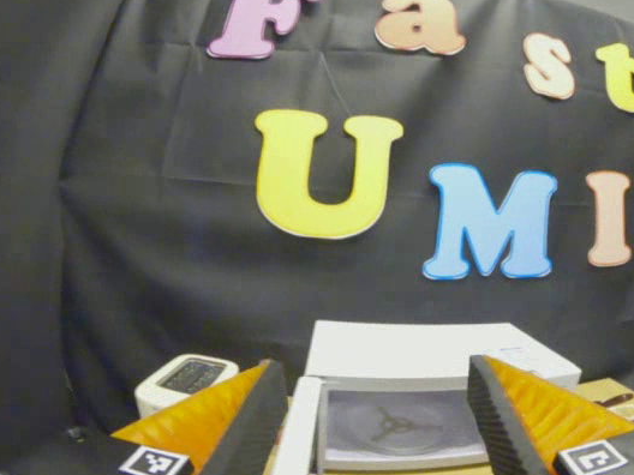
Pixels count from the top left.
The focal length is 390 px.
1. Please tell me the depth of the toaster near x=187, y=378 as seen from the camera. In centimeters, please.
60.3 centimeters
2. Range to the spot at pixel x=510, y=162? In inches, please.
35.3 inches
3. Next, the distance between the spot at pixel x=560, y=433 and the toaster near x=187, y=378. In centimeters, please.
63.6 centimeters
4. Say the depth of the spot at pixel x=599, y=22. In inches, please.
36.7 inches
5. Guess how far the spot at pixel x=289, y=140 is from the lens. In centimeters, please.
88.0 centimeters
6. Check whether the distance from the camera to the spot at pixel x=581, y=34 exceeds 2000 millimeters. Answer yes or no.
no
